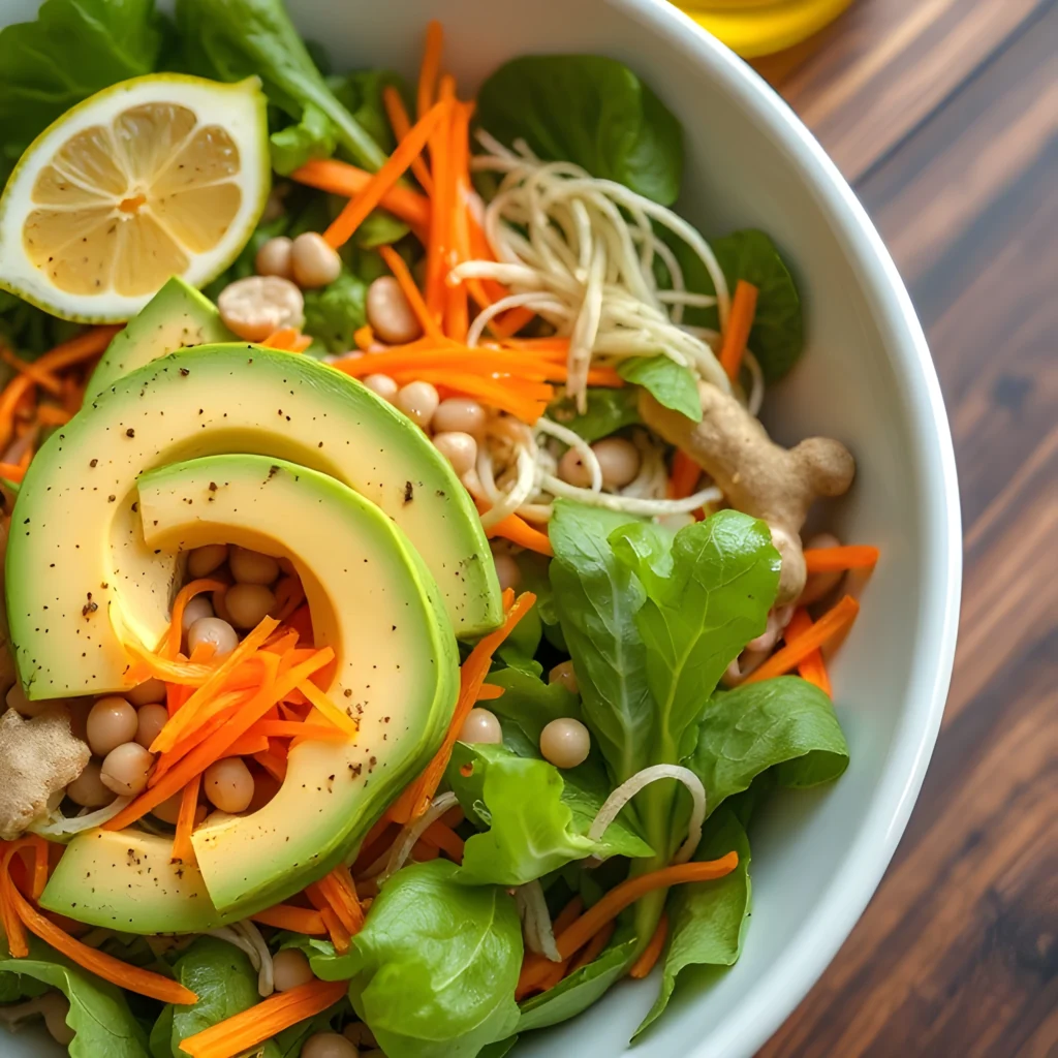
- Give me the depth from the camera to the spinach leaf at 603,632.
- 14.2 inches
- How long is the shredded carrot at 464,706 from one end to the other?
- 2.2 inches
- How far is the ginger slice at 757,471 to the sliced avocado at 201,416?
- 5.0 inches
